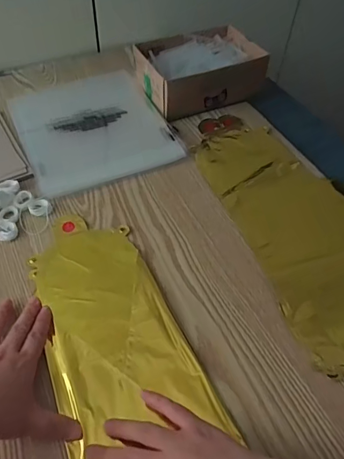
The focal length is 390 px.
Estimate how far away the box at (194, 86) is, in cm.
64.4
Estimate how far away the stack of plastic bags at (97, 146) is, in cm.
59.7
